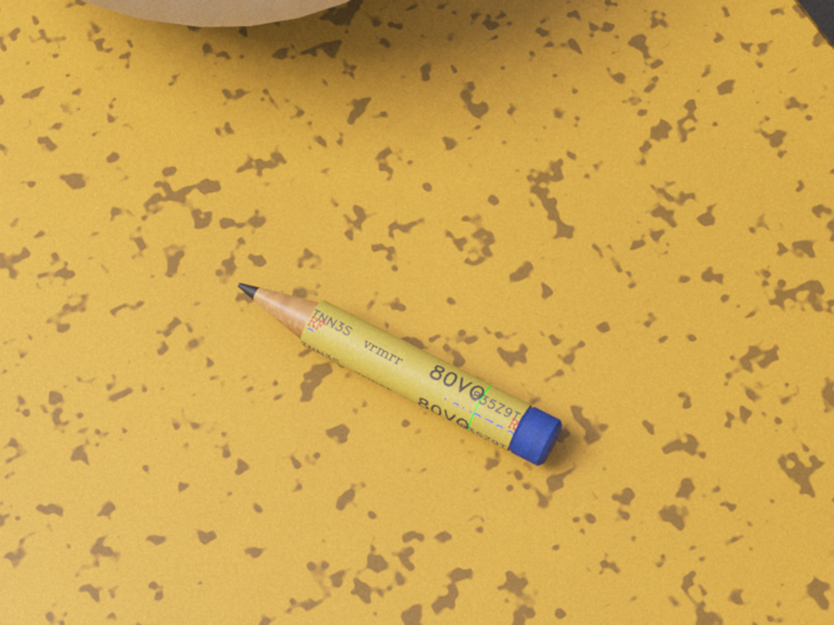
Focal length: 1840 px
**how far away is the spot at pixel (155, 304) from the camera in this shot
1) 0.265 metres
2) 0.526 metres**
2

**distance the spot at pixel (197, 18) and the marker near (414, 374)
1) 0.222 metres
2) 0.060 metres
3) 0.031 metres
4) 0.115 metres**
4

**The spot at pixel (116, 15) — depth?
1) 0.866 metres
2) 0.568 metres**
2

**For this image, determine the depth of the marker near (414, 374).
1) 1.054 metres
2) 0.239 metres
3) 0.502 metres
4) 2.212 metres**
3

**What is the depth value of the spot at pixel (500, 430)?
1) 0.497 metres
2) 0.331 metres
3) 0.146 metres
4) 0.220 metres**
1

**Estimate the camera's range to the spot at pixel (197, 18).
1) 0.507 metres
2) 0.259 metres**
1

